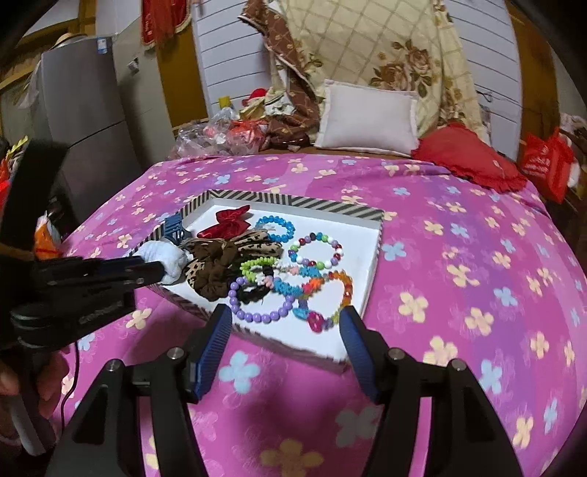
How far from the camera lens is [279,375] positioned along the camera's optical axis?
0.179 metres

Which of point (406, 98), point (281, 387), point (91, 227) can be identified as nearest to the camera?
point (281, 387)

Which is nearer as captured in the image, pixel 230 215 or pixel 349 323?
pixel 349 323

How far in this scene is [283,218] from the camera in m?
0.357

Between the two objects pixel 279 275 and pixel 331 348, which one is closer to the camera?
pixel 331 348

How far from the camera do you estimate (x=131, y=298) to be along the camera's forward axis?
109mm

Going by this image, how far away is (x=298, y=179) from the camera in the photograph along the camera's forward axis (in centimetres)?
49.1

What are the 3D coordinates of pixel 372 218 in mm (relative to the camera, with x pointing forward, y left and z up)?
(308, -131, 47)

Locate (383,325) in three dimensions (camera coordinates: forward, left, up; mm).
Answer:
(202, -101, -75)

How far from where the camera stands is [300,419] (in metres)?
0.145

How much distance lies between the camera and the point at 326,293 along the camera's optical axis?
243 mm

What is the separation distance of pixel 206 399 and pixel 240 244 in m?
0.197

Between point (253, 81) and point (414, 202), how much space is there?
1.060 meters

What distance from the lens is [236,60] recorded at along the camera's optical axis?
2.840ft

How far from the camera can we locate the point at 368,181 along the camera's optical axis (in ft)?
1.444

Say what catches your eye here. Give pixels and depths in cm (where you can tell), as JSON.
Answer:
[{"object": "grey fridge", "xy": [84, 121]}, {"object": "red cushion", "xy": [470, 158]}, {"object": "purple bead bracelet", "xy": [257, 303]}, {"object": "blue bead bracelet", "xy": [276, 228]}, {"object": "red bag", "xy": [543, 165]}, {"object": "red bow", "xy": [228, 222], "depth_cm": 34.4}]

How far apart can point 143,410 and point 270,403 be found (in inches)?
5.25

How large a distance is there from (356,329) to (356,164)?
0.522m
